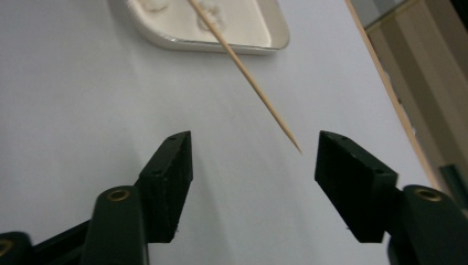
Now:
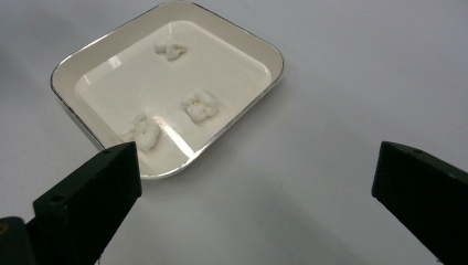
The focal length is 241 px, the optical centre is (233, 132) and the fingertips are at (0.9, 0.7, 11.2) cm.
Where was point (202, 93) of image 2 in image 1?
[222, 10]
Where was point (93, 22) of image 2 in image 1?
out of view
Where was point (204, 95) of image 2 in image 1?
[223, 13]
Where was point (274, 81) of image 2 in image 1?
[271, 48]
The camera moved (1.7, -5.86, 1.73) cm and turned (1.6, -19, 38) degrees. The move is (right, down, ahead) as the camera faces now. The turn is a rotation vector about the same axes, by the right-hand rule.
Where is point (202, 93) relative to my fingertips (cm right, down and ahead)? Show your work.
Same point in image 1: (222, 10)
Lens distortion: small
Corrected for the turn = (222, 10) rotated by (-1.6, 19, -38) degrees = (227, 26)
Disparity in y = 26 − 93 = -67 px
Pixels from centre = 26 − 132 = -106 px
Depth = (focal length × move down − pixels from centre × move ahead) ÷ disparity = (241 × (-5.86) − (-106) × 1.73) ÷ (-67) = (-1412.26 − (-183.38)) ÷ (-67) = -1228.88 ÷ (-67) = 18.3 cm
Right of the camera = (x − centre x) × depth ÷ focal length = (202 − 233) × 18.3 ÷ 241 = -2.4 cm
Down from the camera = (y − centre y) × depth ÷ focal length = (93 − 132) × 18.3 ÷ 241 = -3.0 cm
Offset = (right, down, depth) − fingertips = (-2.4, -3.0, 18.3) − (0.9, 0.7, 11.2) = (-3.3, -3.7, 7.1) cm
Would closing now pinch that exact spot? no
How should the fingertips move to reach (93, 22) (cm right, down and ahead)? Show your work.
Same point in image 1: out of view, so can't triangulate
Estimated depth ≈ 25.7 cm
Right of the camera ≈ -15.1 cm
Down from the camera ≈ -11.8 cm
Offset = (right, down, depth) − fingertips = (-15.1, -11.8, 25.7) − (0.9, 0.7, 11.2) = (-16.0, -12.5, 14.5) cm
Would closing now pinch that exact spot? no
